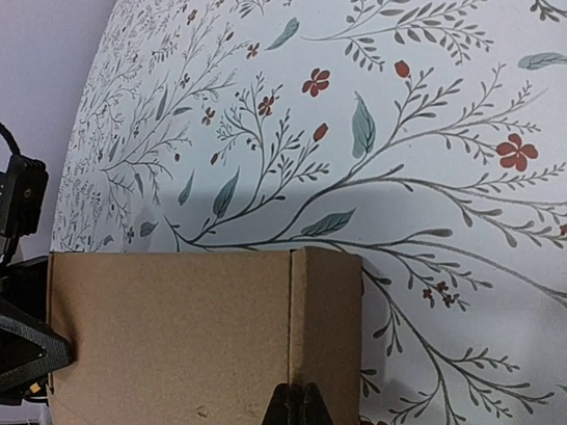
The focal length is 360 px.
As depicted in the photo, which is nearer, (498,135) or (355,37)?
(498,135)

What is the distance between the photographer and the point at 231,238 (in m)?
0.199

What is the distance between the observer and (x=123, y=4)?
0.519 m

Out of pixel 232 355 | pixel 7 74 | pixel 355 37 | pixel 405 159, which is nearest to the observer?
pixel 232 355

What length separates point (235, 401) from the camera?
103 mm

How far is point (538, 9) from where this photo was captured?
0.099 meters

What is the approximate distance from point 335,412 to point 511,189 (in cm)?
9.9

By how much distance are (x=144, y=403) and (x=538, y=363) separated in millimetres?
149

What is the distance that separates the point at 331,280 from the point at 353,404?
56 mm

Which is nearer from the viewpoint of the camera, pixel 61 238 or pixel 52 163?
pixel 61 238

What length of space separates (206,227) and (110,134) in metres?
0.250

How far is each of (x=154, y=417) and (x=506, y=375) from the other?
5.27 inches

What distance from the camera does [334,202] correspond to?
6.09 inches

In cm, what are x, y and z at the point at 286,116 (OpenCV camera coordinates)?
(0.1, -5.1, 18.4)

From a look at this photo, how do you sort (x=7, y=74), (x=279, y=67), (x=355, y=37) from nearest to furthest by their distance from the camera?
(x=355, y=37), (x=279, y=67), (x=7, y=74)

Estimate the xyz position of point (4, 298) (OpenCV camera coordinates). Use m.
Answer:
(-0.198, 0.060, 0.192)

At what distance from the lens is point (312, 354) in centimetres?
9.8

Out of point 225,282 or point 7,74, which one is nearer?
point 225,282

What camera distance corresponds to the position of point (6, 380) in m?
0.146

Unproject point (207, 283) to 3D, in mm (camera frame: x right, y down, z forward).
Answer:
(-26, 24, 117)

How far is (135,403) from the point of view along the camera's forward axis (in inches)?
5.06

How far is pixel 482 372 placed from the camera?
0.329 feet

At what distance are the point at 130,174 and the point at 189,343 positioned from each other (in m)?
0.244
